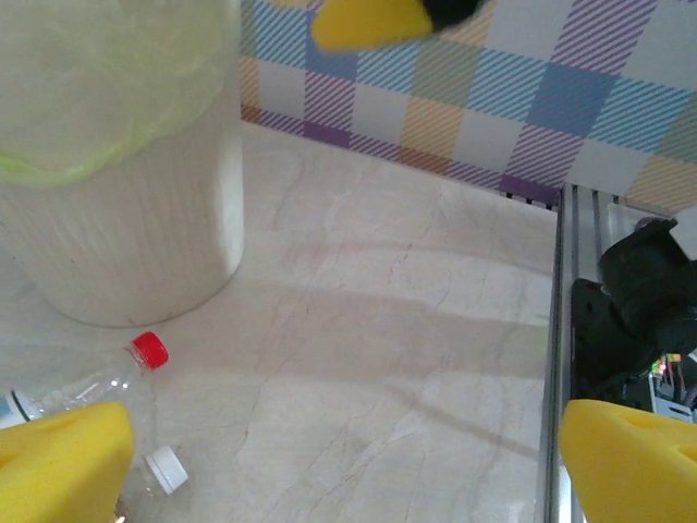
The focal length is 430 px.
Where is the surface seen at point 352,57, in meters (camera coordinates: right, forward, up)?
(0.015, 0.650, 0.314)

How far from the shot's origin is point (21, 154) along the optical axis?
246 millimetres

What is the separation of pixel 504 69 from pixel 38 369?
2.125 ft

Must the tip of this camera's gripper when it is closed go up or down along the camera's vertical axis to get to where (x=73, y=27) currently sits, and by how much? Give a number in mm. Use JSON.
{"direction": "up", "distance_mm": 153}

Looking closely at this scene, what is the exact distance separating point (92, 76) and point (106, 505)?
8.97 inches

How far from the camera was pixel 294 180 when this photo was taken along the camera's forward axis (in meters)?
0.60

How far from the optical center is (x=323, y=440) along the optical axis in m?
0.36

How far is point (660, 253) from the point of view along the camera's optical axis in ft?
1.10

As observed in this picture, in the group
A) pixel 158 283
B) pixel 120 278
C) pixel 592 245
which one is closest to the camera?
pixel 120 278

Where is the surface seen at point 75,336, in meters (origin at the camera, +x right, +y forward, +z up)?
(-0.256, 0.406, -0.070)

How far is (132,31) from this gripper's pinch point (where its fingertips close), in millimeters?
240

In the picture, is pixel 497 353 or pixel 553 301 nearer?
pixel 497 353

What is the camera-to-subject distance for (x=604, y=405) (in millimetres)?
85

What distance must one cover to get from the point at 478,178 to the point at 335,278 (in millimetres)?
356

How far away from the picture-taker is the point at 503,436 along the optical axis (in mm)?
371

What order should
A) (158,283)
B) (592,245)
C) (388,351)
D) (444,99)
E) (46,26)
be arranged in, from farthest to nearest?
(444,99)
(592,245)
(388,351)
(158,283)
(46,26)

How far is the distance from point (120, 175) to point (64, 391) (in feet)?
0.68

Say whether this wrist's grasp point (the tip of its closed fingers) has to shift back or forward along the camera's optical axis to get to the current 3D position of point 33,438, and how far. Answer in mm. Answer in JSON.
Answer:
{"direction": "back", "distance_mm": 20}

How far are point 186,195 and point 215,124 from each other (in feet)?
0.20

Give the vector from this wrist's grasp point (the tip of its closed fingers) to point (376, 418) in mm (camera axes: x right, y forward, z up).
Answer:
(29, 280, -101)

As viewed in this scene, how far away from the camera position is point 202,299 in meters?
0.44

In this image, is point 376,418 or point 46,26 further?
point 376,418

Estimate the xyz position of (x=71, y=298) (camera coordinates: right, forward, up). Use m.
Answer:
(-0.240, 0.375, -0.031)

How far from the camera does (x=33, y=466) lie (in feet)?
0.21

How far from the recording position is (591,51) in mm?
535

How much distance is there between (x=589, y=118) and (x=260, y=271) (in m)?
0.49
